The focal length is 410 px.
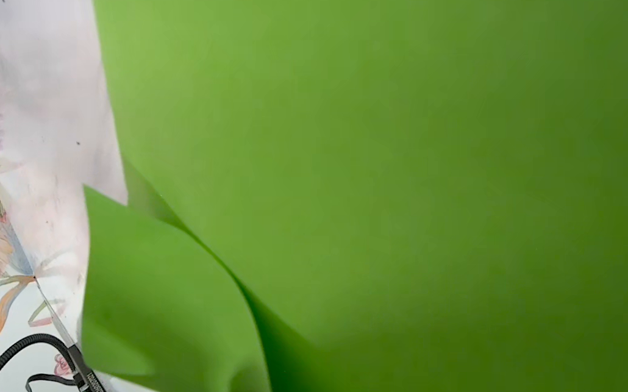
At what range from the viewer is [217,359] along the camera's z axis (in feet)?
0.307

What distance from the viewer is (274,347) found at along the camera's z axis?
7.7cm

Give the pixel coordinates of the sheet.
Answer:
[491, 99]

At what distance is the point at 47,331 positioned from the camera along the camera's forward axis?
24.81 inches

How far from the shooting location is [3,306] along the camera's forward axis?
0.577 metres

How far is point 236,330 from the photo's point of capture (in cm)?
8.3
